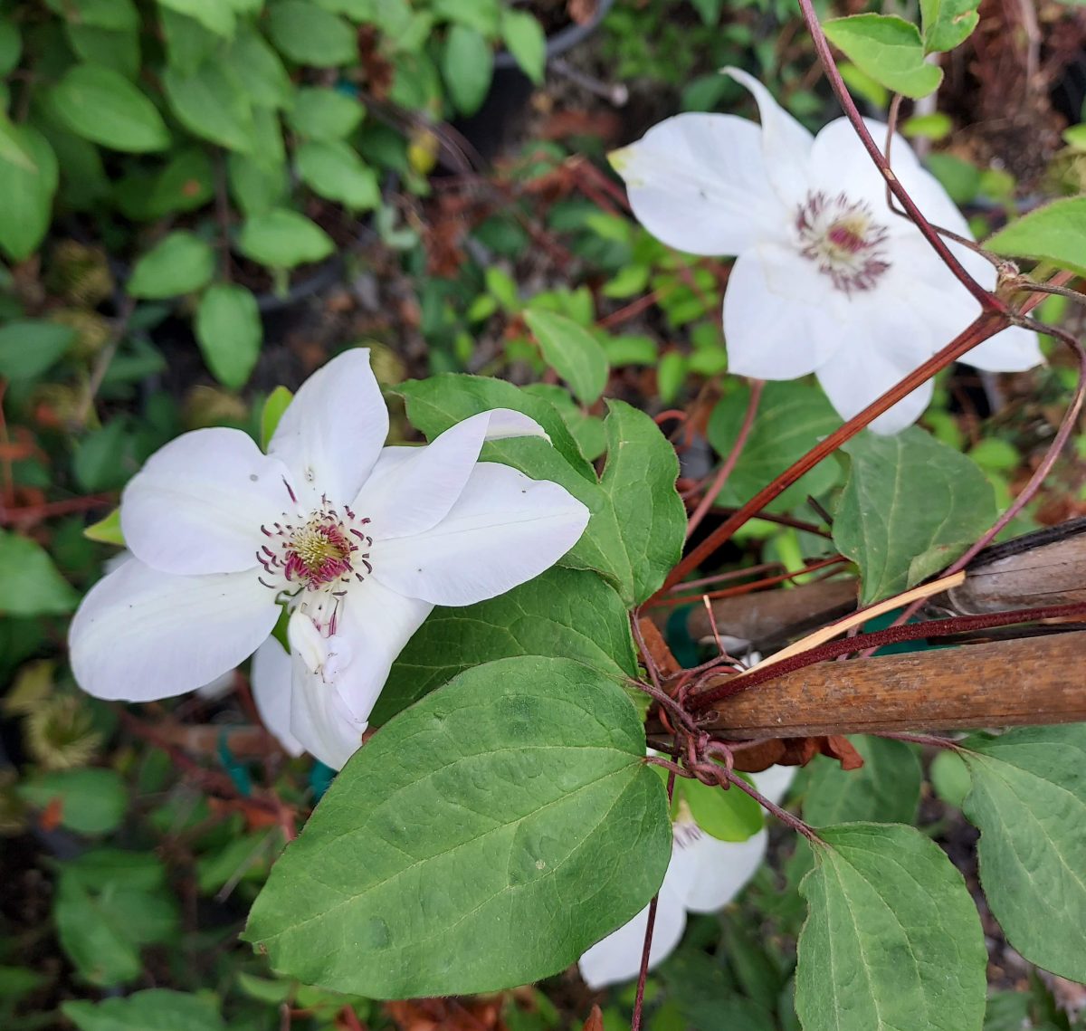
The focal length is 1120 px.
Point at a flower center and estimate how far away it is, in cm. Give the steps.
Position in the image: (316, 551)
Edge pixels: (260, 563), (373, 539)
Span in the image = √((373 − 260)² + (563 − 539)²) = 116 px
True span ≈ 3.1 cm
Distance from the camera = focal length × true span / span in the image = 1120 × 3.1 / 116 = 29.9 cm
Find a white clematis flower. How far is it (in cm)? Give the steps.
Position in the image: (313, 558)
Edge pixels: (70, 640), (552, 483)
Span in the image = √((552 − 70)² + (640 − 483)²) = 507 px
True span ≈ 12.9 cm
Distance from the camera = focal length × true span / span in the image = 1120 × 12.9 / 507 = 28.5 cm
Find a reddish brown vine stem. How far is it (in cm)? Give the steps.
Position in the image: (835, 441)
Edge pixels: (650, 601), (998, 310)
Span in the image = √((998 − 650)² + (601 − 310)²) = 454 px
True span ≈ 12.0 cm
Distance from the camera = focal length × true span / span in the image = 1120 × 12.0 / 454 = 29.6 cm
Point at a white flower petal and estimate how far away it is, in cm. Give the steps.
Position in the image: (484, 540)
Edge pixels: (380, 581), (577, 501)
Span in the image = √((577 − 380)² + (581 − 501)²) = 213 px
True span ≈ 5.1 cm
Distance from the camera = focal length × true span / span in the image = 1120 × 5.1 / 213 = 26.8 cm
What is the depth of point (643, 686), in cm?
27.3
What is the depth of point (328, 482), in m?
0.298
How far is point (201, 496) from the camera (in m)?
0.291
